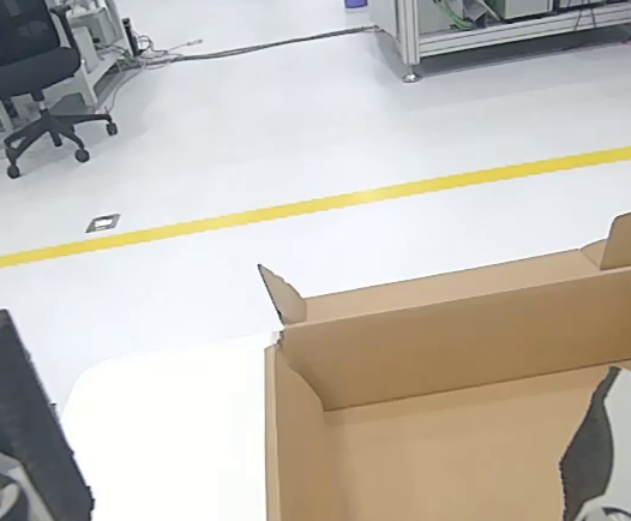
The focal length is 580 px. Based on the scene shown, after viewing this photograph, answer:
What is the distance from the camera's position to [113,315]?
1843 millimetres

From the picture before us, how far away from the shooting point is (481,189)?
83.06 inches

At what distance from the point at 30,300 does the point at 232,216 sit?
0.798 meters

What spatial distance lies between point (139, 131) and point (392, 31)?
57.75 inches

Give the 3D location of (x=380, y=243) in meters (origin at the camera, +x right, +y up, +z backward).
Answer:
(0.219, 0.055, -1.951)

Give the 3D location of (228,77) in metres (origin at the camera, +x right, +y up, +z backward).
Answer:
(-0.545, 1.137, -3.761)

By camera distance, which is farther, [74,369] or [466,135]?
[466,135]

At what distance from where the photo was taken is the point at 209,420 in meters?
0.423

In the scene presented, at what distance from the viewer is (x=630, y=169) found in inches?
81.08

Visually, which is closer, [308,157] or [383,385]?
[383,385]

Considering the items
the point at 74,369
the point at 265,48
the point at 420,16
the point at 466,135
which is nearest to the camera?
the point at 74,369

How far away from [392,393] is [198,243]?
1.817 meters

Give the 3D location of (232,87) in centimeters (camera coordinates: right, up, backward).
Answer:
(-49.9, 102.8, -358.5)

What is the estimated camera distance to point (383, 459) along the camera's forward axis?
1.170ft

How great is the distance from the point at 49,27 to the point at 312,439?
3.341 m

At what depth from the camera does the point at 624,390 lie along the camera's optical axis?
10.7 cm

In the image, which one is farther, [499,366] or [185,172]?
[185,172]

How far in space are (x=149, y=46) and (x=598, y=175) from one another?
377.5 centimetres

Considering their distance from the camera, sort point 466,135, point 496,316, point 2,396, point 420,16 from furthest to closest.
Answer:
point 420,16 → point 466,135 → point 496,316 → point 2,396

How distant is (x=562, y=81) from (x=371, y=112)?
891 mm

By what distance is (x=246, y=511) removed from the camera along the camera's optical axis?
353mm

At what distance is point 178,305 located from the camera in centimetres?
183.3

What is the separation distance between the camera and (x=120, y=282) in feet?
6.563
